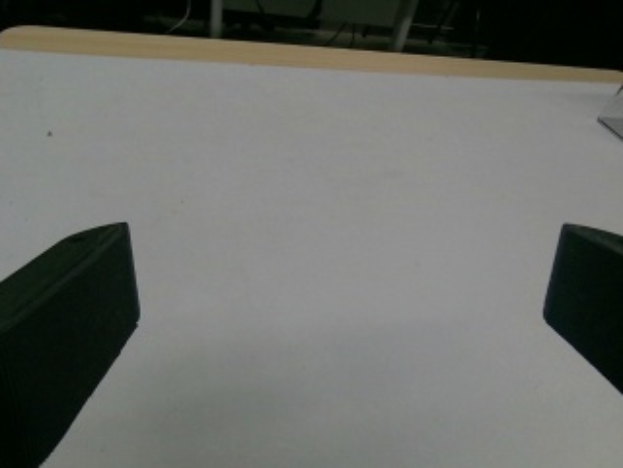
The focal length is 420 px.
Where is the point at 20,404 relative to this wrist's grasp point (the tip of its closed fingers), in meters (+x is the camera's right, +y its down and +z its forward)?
(-0.050, 0.021, -0.055)

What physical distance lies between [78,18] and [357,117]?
144.2 centimetres

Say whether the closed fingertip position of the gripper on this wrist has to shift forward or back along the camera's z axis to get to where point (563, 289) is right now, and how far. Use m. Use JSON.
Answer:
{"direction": "back", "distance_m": 0.020}

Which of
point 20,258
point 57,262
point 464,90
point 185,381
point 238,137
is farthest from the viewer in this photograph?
point 464,90

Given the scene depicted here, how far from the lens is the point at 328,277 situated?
8.39 inches

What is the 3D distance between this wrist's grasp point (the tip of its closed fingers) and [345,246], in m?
0.120

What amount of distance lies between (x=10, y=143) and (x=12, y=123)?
0.064 ft

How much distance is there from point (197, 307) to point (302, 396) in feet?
0.197

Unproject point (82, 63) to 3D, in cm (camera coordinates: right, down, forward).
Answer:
(-16.9, -12.6, 31.1)

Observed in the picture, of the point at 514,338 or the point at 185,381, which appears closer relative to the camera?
the point at 185,381

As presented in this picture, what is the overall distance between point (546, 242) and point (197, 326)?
22.0 centimetres

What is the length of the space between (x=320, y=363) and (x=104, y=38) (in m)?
0.366

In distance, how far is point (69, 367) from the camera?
0.066 meters

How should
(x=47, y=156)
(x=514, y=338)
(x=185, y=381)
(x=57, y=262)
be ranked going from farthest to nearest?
(x=47, y=156) > (x=514, y=338) > (x=185, y=381) > (x=57, y=262)

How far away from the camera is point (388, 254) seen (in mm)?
234

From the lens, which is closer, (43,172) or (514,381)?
(514,381)

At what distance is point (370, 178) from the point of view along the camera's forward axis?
11.02 inches

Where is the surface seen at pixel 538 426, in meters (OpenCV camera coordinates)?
(0.097, 0.082, 0.178)

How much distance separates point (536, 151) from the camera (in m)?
0.354

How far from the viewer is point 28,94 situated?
0.272 m

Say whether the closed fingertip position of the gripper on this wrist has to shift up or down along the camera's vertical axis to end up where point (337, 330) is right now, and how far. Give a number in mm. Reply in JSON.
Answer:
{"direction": "down", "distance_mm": 42}

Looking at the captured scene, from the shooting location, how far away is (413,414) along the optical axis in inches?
6.76

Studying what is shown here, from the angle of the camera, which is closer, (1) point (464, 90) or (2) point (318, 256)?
(2) point (318, 256)

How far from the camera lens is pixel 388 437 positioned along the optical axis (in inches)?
6.42

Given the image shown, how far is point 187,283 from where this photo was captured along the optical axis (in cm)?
19.4

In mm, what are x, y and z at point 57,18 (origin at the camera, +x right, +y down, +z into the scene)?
(-819, -694, 1355)

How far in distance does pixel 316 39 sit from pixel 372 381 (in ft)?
6.261
